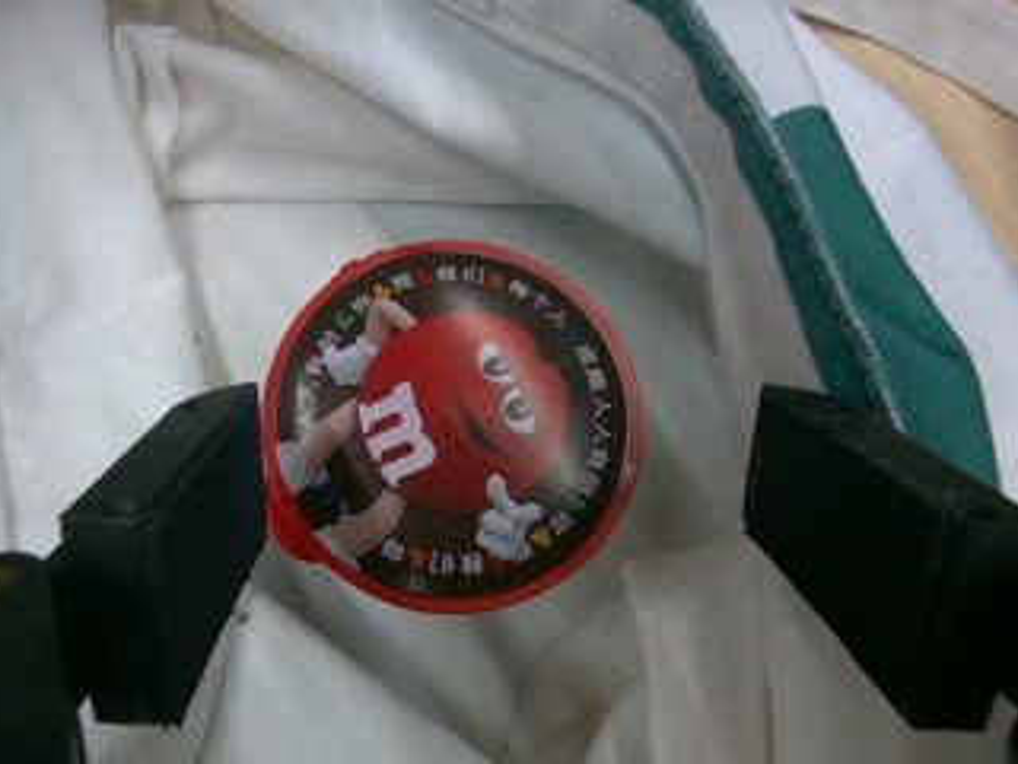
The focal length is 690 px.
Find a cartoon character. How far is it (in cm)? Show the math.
Position in the image: (453, 418)
Opposite edges: (316, 425), (556, 459)
Apparent size = √((556 − 316)² + (459 − 425)²) = 242 px
Real size ≈ 3.9 cm
Depth = focal length × real size / apparent size = 690 × 3.9 / 242 = 11.1 cm
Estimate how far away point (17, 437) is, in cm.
16.0
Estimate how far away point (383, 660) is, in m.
0.171
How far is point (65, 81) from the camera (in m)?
0.177
